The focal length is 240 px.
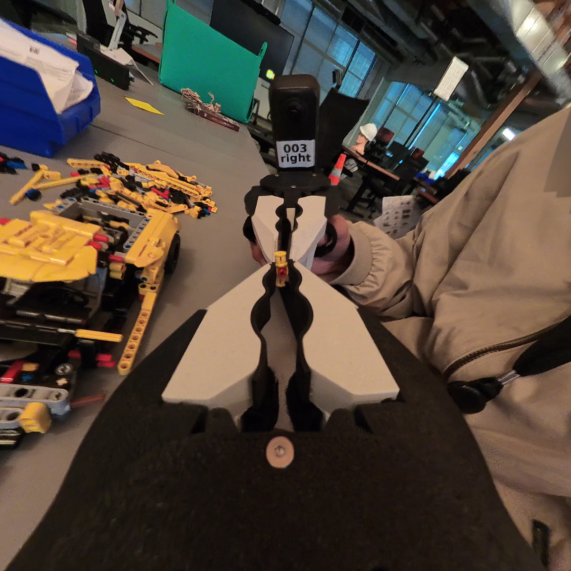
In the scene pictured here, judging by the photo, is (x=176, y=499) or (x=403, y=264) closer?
(x=176, y=499)

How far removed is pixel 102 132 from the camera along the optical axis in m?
0.458

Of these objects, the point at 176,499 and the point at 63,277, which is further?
the point at 63,277

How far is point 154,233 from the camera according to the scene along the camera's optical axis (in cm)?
22.6

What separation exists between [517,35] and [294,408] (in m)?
5.189

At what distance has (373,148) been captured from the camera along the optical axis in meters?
3.191

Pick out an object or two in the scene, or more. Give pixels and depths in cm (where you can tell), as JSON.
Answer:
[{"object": "small yellow connector", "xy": [280, 268]}, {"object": "green bag", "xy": [207, 68], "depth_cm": 102.0}, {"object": "blue bin", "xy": [37, 102], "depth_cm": 28.3}, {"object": "grey table", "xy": [210, 256], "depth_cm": 32.1}, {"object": "partly built yellow toy car", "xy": [62, 271], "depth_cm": 14.1}, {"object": "beige sleeve", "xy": [432, 247], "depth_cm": 34.9}]

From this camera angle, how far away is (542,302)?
216mm

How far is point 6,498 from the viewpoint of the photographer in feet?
0.387

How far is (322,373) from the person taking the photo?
0.230 ft

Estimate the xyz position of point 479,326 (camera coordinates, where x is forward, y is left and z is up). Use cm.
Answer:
(24.6, -19.9, -4.2)

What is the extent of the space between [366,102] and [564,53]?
4.764m

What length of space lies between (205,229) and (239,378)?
1.090ft

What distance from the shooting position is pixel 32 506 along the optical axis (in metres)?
0.119

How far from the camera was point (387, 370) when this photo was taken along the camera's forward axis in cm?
7.1

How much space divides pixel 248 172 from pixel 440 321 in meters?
0.585

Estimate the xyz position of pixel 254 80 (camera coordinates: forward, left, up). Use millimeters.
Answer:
(1097, 142, 939)

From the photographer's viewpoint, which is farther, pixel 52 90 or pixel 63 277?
pixel 52 90
